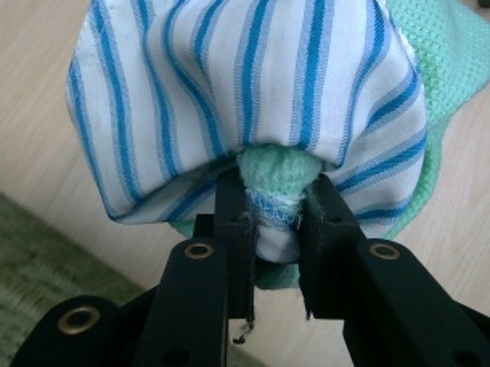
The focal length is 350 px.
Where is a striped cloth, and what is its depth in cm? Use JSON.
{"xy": [220, 66], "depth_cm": 7.9}
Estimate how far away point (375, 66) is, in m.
0.079
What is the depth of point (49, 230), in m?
0.266
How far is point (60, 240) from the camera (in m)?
0.259
